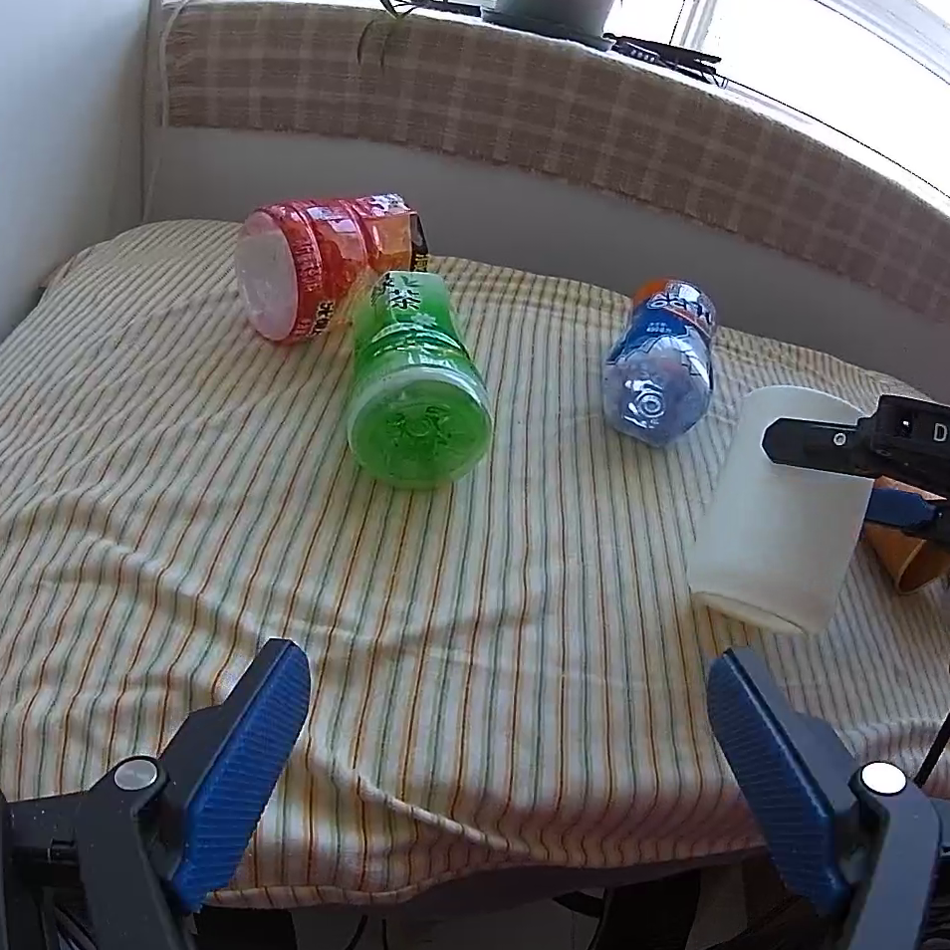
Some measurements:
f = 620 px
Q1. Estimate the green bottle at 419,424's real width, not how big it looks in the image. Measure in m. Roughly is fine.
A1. 0.06 metres or so.

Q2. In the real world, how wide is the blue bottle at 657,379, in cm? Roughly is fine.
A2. The blue bottle at 657,379: about 6 centimetres.

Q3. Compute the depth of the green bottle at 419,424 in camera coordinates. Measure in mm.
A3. Approximately 260 millimetres.

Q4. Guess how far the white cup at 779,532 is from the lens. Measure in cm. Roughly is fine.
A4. Approximately 23 centimetres.

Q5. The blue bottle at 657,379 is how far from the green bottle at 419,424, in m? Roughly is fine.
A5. Best guess: 0.13 metres.

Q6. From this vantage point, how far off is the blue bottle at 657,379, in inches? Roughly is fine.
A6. It's 12 inches away.

